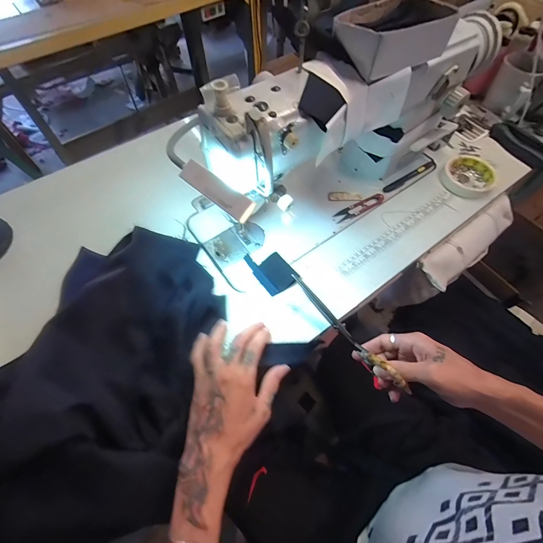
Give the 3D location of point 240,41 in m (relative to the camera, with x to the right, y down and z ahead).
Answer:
(-0.191, -1.406, 1.782)

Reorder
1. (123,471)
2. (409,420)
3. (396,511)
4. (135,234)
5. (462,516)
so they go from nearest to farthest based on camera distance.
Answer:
(462,516)
(123,471)
(396,511)
(135,234)
(409,420)

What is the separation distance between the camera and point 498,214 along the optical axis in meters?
0.55

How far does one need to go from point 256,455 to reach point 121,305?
1.172 ft

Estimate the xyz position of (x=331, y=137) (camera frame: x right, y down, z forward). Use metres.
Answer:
(0.074, -0.166, 0.360)

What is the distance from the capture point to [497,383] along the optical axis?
0.33 meters

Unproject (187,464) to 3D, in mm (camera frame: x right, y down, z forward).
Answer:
(-87, 200, 302)

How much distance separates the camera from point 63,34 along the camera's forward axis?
3.359 ft

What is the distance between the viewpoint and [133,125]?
5.082ft

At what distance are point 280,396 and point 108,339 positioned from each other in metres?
0.80

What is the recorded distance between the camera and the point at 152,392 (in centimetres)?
35.8

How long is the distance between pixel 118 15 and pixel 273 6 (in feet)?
1.90

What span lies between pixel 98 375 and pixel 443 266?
21.65 inches

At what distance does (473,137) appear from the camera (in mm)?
625

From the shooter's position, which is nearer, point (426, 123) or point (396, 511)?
point (396, 511)

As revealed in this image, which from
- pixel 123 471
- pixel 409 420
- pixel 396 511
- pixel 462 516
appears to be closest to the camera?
pixel 462 516

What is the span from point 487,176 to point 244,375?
0.58 metres

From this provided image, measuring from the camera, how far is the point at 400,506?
373 mm

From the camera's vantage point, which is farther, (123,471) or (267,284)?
(267,284)

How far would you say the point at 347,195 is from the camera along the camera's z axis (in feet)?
1.75

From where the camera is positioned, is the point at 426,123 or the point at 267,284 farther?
the point at 426,123

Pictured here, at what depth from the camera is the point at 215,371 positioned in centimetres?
35.0

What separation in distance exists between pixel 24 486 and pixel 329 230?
49.6 cm
